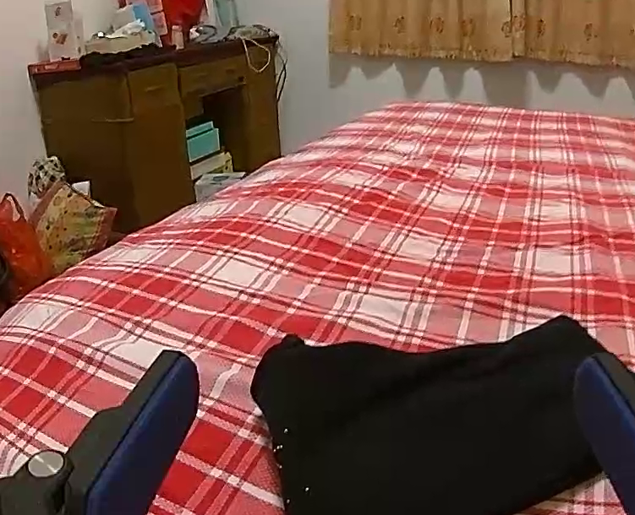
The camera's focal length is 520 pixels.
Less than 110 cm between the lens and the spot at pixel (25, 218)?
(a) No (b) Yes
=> a
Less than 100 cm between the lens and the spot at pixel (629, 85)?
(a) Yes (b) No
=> b
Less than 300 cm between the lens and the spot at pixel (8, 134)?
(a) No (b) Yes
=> b
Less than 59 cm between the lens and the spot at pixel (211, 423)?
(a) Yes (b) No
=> a
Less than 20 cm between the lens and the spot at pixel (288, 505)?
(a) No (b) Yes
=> a
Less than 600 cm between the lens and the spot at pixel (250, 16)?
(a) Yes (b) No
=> a
